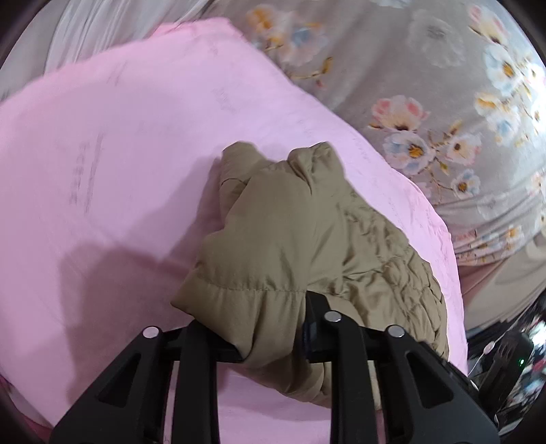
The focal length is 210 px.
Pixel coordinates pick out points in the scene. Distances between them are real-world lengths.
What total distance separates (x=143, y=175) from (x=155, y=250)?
0.283 ft

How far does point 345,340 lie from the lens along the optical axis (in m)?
0.063

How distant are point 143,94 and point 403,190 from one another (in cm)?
87.4

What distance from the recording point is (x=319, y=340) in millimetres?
69

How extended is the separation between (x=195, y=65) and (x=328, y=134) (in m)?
0.399

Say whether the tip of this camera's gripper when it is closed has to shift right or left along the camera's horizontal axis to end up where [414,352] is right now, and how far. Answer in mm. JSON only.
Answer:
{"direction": "right", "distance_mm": 51}

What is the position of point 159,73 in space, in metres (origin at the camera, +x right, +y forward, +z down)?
(-0.211, 0.276, -0.273)

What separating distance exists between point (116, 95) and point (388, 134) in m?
0.814

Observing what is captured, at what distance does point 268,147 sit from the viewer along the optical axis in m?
0.358

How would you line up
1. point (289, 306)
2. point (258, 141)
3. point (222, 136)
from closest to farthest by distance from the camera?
point (289, 306) < point (222, 136) < point (258, 141)

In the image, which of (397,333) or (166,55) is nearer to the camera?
(397,333)

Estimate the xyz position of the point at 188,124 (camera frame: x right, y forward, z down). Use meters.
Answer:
(-0.124, 0.271, -0.142)

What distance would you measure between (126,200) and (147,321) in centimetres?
11.2

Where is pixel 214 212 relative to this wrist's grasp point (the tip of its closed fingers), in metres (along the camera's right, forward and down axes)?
(-0.062, 0.088, -0.043)

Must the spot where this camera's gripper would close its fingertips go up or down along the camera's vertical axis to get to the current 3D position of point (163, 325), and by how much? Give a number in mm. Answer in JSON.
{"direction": "down", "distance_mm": 52}

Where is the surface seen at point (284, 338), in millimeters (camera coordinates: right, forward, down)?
(5, 78, 50)

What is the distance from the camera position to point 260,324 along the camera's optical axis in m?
0.076

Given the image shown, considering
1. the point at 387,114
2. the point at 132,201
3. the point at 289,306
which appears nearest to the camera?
the point at 289,306

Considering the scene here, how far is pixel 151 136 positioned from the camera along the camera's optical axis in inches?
8.68

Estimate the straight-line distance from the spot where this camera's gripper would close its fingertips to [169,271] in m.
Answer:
0.093

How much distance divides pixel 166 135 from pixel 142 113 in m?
0.060

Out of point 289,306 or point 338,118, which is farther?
point 338,118

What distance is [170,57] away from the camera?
0.304m

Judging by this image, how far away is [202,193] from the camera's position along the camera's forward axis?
0.733 ft

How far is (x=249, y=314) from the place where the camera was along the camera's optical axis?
0.249 ft

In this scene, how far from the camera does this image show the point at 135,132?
0.682 feet

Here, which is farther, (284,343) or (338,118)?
(338,118)
